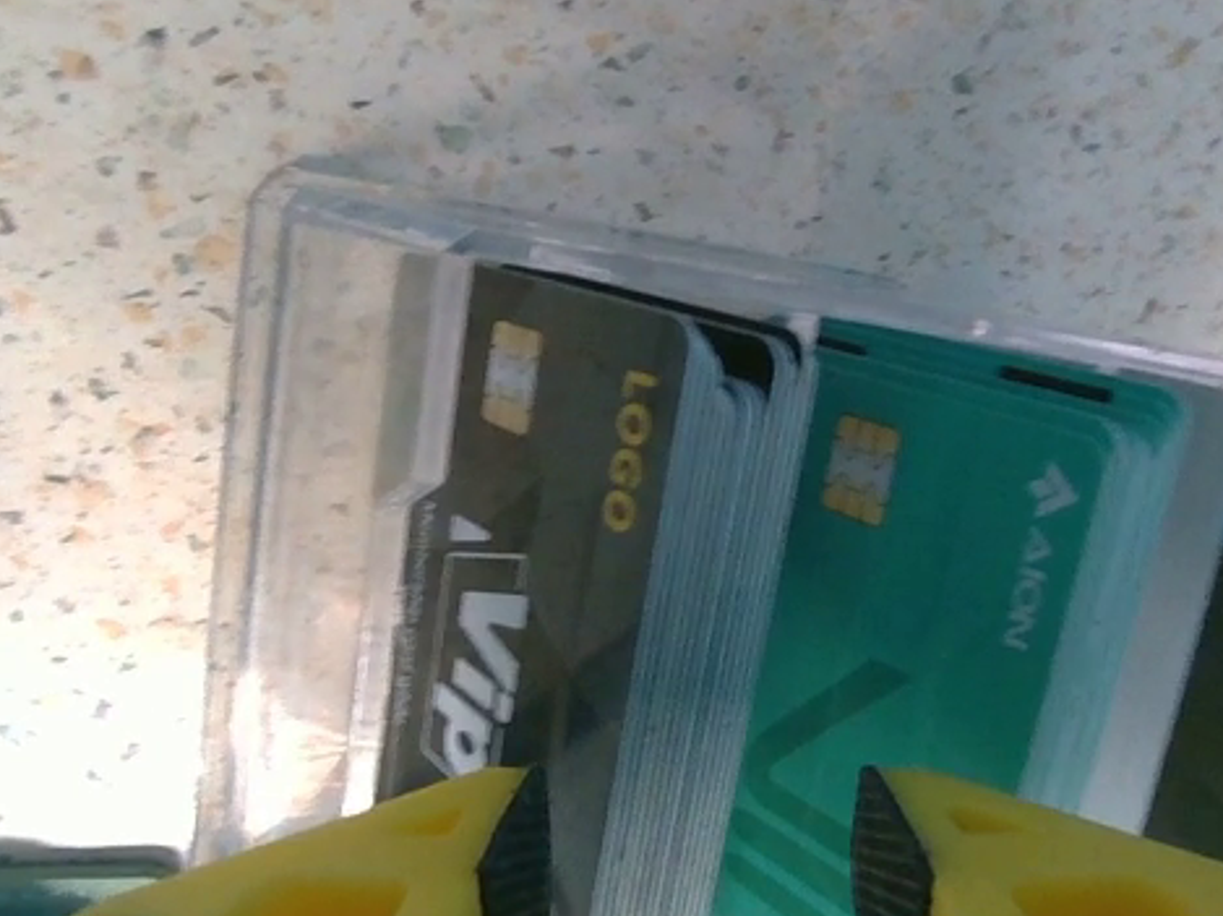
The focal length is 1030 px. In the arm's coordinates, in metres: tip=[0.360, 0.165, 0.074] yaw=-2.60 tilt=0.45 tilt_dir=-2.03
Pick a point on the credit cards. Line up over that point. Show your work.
Credit cards: pixel (710, 559)
Spot straight below the gripper: (685, 794)
Gap right in the picture ≈ 0.002 m
Gap up in the picture ≈ 0.023 m
Picture right, in the arm's axes = (cos(yaw), sin(yaw)) = (cos(-2.60), sin(-2.60)) = (-0.857, -0.516)
Picture up, in the arm's axes = (-sin(yaw), cos(yaw)) = (0.516, -0.857)
Move = gap right × picture right + gap up × picture up = 0.002 × (-0.857, -0.516) + 0.023 × (0.516, -0.857) = (0.010, -0.021) m
Goal = tip + move = (0.360, 0.165) + (0.010, -0.021) = (0.370, 0.144) m
Distance to move = √(0.010² + (-0.021)²) = 0.023 m
Lined up already (within 0.02 m)? 0.023 ≥ 0.02, so no
